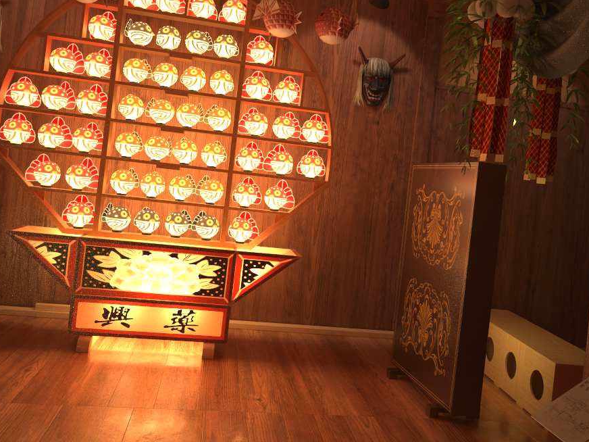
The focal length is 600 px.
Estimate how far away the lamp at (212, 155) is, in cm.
362.5
